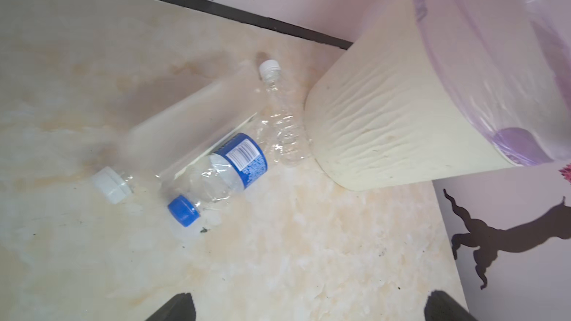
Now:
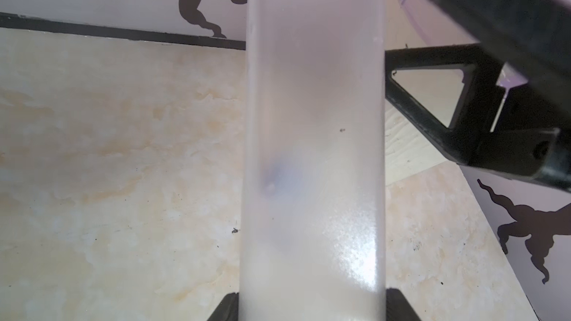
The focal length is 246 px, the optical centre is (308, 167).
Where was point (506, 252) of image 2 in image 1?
[456, 259]
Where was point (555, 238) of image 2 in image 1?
[499, 252]
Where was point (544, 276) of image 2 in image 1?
[483, 283]
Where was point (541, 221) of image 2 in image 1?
[491, 236]
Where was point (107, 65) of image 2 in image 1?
[58, 13]
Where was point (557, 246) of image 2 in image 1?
[499, 260]
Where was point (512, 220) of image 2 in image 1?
[467, 231]
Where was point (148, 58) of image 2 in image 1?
[114, 12]
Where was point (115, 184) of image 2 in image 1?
[62, 168]
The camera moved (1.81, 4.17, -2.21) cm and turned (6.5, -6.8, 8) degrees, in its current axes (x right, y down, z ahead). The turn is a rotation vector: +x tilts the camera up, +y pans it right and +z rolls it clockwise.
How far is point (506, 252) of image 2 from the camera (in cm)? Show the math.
Match in image 1: (456, 259)
Lens distortion: small, but non-square pixels can throw off triangulation
Depth by eye ≈ 62.6 cm
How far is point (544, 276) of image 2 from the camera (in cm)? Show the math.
Match in image 1: (483, 283)
Lens distortion: small, but non-square pixels can throw off triangulation
Depth by eye ≈ 56.8 cm
